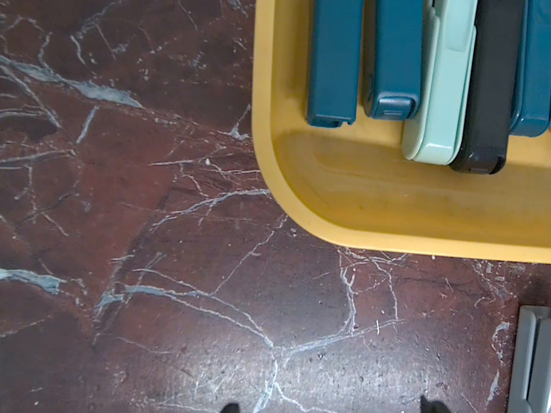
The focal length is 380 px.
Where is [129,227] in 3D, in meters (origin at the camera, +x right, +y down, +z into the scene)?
(-0.081, 0.011, 0.235)

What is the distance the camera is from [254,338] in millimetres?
245

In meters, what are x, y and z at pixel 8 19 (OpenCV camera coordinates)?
(-0.137, -0.092, 0.223)

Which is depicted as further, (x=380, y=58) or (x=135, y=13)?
(x=135, y=13)

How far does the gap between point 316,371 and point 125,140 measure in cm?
17.6

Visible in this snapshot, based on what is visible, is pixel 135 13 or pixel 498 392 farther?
pixel 498 392

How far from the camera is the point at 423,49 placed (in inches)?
8.29

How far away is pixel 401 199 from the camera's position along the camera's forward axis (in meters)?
0.24

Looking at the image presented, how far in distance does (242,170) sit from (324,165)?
50mm

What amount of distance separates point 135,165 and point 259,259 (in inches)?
3.44

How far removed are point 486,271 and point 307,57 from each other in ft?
0.60

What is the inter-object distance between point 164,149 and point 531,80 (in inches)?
8.58

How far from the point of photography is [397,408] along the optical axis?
0.26 metres

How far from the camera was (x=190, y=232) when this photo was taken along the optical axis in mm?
238

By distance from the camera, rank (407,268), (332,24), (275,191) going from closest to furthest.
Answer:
(275,191)
(332,24)
(407,268)

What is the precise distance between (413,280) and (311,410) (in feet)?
0.34

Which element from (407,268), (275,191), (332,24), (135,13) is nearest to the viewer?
(275,191)

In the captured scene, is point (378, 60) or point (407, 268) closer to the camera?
point (378, 60)

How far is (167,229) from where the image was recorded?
237mm

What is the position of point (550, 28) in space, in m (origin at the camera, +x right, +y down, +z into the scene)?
(0.162, -0.098, 0.202)

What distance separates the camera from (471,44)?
203mm

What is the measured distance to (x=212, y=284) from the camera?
241mm

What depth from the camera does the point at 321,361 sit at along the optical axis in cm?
24.9
